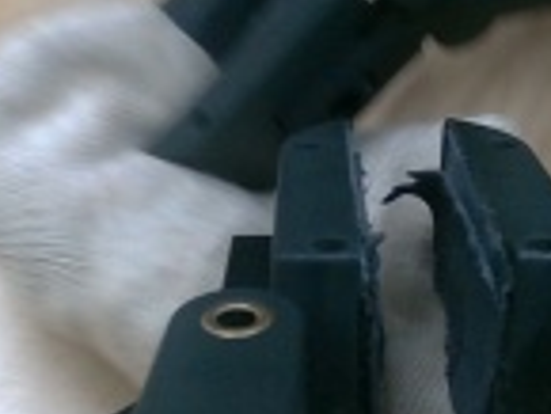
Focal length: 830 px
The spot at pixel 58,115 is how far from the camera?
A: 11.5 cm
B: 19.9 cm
A
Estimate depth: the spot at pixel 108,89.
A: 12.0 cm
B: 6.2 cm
A
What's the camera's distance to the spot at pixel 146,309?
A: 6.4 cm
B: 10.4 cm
B
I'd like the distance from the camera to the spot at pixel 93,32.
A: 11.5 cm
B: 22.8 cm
A
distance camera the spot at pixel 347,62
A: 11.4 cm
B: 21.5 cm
A
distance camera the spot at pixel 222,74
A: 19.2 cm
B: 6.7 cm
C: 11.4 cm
C
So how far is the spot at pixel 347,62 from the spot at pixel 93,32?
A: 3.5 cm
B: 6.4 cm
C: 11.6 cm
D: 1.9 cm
A
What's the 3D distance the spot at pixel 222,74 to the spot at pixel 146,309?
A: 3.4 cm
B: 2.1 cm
A
